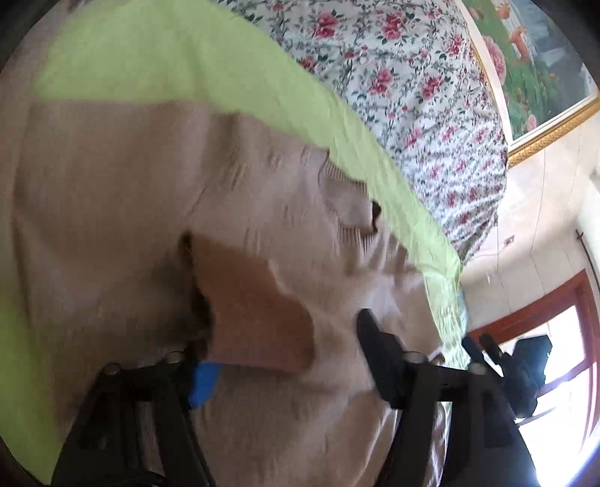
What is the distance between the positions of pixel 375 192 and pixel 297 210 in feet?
0.779

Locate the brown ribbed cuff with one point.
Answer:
[255,311]

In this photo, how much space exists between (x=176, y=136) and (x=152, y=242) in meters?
0.073

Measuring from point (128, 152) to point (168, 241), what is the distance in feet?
0.204

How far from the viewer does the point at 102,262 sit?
7.8 cm

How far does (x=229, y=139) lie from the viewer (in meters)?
0.153

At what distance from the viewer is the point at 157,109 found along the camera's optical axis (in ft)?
0.388

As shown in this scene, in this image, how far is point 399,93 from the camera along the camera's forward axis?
1.034 ft

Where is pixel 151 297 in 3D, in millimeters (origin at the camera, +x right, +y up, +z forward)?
(-69, -22, 93)

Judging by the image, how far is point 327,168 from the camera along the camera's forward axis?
256mm

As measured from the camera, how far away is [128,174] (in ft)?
0.321

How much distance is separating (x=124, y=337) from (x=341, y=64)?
1.417 feet

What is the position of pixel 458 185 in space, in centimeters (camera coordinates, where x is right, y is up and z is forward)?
(47.6, 19.2, 53.6)

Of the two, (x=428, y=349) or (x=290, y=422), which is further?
(x=428, y=349)

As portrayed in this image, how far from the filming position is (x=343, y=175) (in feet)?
0.940

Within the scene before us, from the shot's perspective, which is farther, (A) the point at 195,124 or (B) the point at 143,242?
(A) the point at 195,124

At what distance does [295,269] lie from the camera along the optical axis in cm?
17.0

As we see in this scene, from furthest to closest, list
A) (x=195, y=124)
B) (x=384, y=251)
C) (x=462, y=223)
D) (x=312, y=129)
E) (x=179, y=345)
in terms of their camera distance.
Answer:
(x=462, y=223)
(x=384, y=251)
(x=312, y=129)
(x=195, y=124)
(x=179, y=345)
